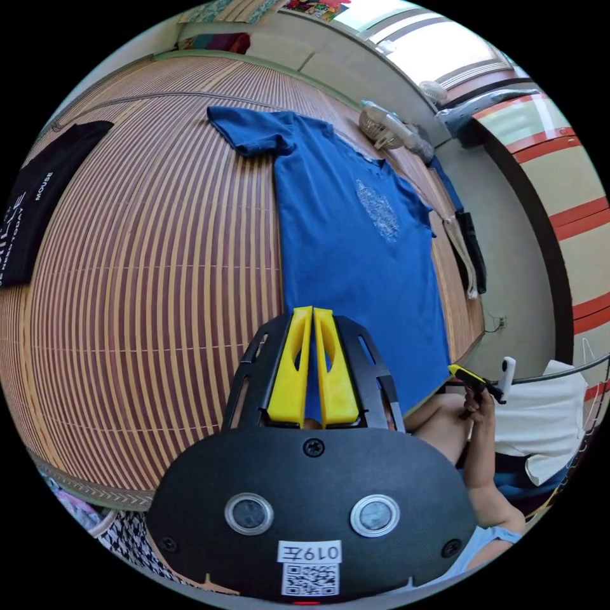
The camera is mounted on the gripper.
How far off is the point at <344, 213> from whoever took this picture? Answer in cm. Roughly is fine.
32
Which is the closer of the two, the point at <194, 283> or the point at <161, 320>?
point at <161, 320>
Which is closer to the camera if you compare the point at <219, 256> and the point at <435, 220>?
point at <219, 256>
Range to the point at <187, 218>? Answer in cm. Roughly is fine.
19
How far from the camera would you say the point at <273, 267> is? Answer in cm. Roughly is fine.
24
